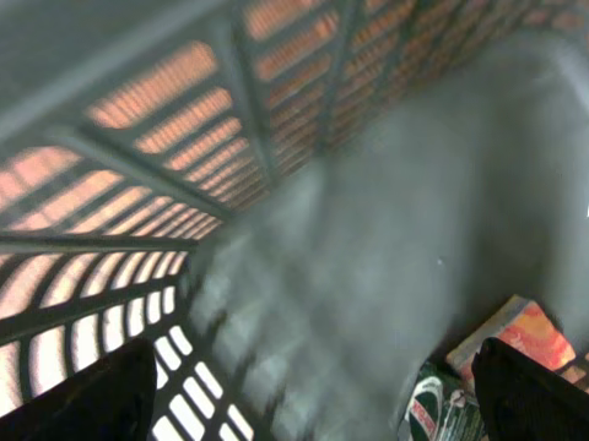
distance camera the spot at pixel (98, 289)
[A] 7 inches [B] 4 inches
[A] 7 inches

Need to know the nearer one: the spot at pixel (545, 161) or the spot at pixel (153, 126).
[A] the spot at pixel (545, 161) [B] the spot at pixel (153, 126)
[B] the spot at pixel (153, 126)

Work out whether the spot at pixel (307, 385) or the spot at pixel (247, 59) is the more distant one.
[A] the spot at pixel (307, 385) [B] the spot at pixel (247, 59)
[A] the spot at pixel (307, 385)

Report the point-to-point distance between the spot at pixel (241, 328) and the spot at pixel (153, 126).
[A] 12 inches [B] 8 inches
[B] 8 inches

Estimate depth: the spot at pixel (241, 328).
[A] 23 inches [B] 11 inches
[B] 11 inches

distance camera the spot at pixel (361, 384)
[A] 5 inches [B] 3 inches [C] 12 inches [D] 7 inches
[C] 12 inches

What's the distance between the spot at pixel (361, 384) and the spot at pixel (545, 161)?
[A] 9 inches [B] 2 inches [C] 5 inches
[A] 9 inches

